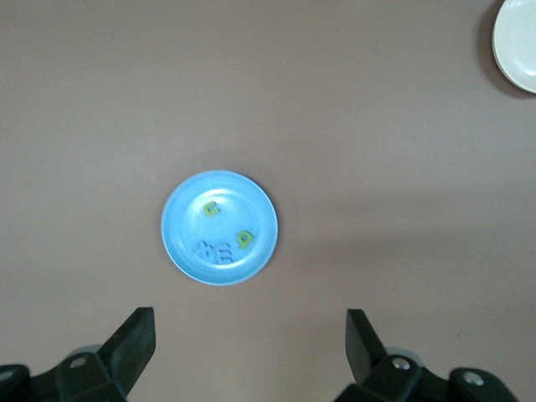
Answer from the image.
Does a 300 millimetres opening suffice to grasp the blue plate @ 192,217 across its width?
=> yes
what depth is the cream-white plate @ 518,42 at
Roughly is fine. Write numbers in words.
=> five hundred sixty-five millimetres
